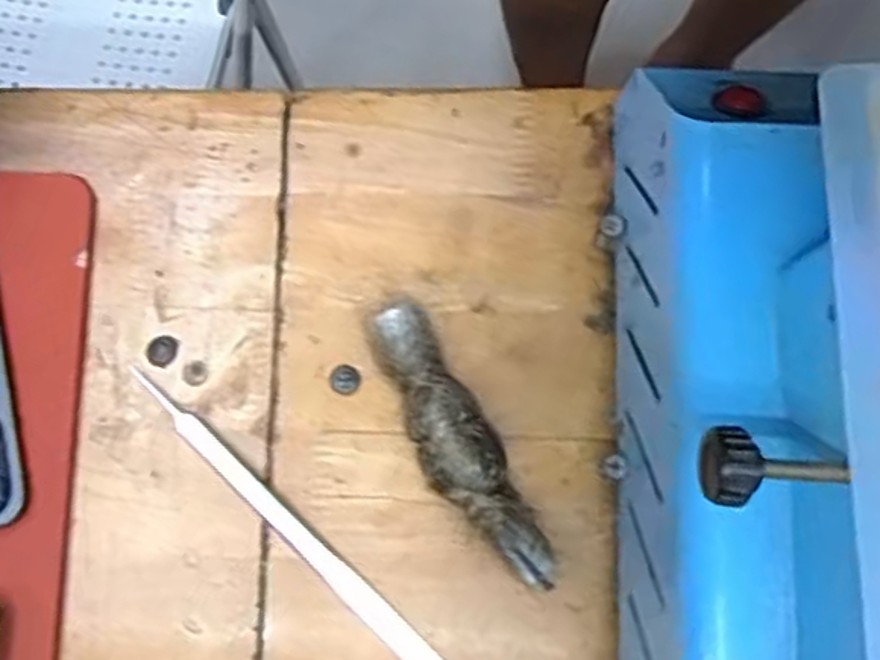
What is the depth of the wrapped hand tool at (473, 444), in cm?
32.3
